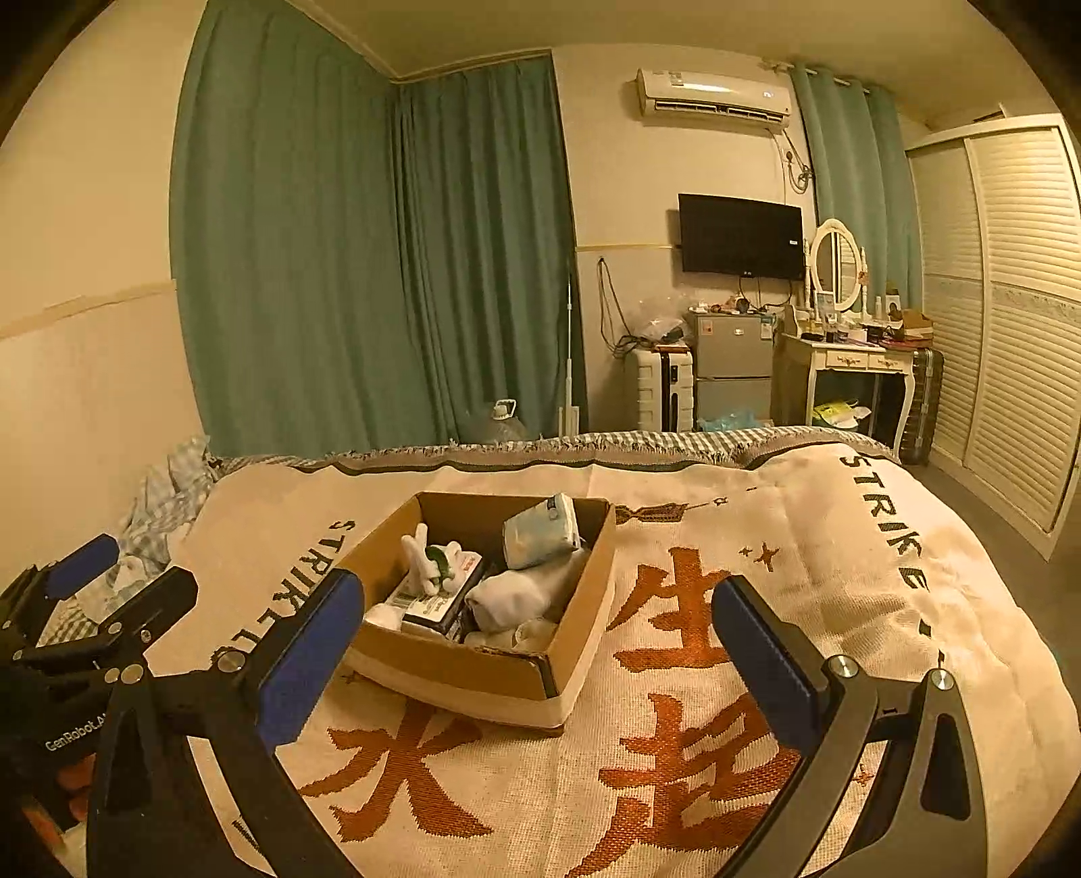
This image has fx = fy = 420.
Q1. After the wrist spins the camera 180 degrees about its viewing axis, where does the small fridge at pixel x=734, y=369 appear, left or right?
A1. Left

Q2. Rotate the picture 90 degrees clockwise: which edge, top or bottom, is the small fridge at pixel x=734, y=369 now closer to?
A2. Bottom

